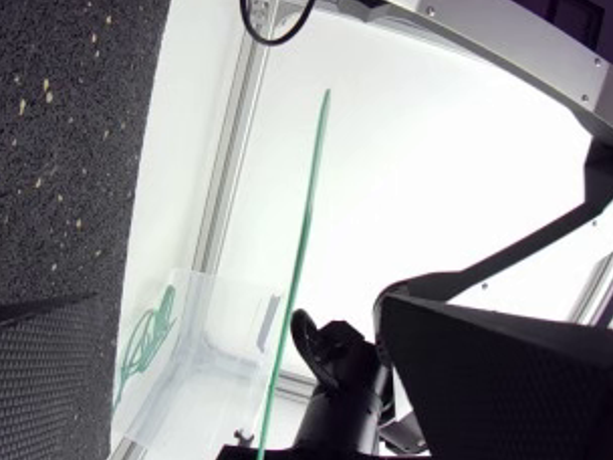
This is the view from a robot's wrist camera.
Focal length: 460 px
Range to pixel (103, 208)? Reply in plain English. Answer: Pixel (103, 208) appears at a camera distance of 31.7 cm.
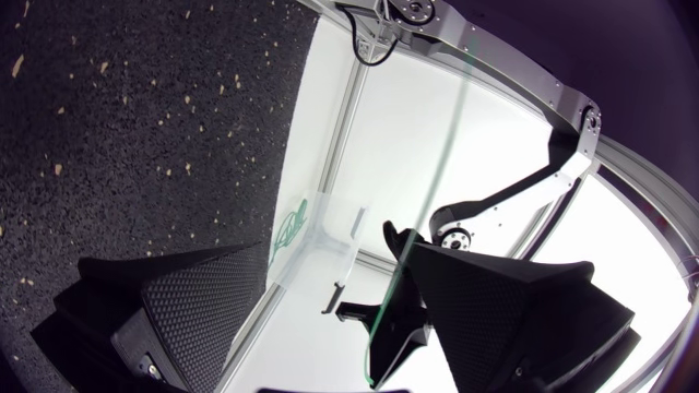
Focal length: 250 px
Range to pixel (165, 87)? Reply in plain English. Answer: Pixel (165, 87) appears at a camera distance of 12.2 cm.
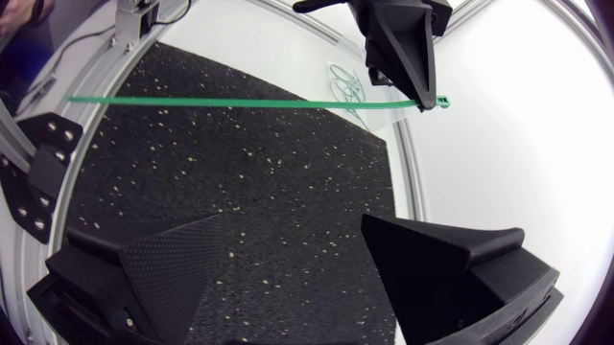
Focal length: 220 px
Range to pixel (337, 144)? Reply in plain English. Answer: Pixel (337, 144) appears at a camera distance of 43.9 cm.
